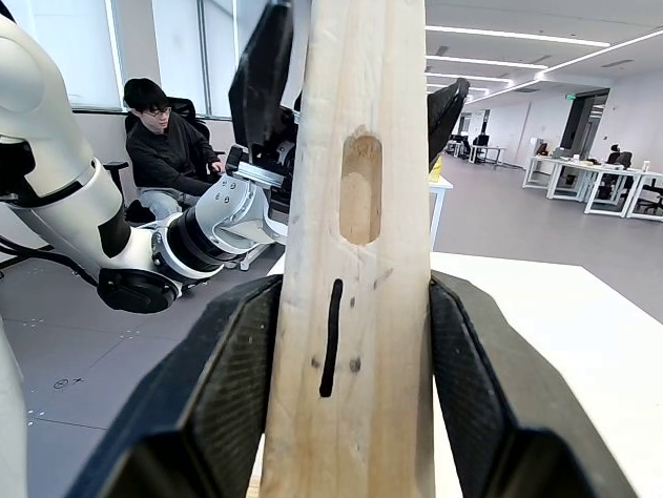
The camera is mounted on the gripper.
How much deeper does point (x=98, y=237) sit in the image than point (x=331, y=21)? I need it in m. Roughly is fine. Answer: About 0.17 m.
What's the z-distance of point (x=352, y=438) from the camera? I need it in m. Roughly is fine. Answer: About 0.07 m from the camera.
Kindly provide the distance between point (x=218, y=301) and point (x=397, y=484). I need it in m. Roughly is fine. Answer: That's roughly 0.06 m.
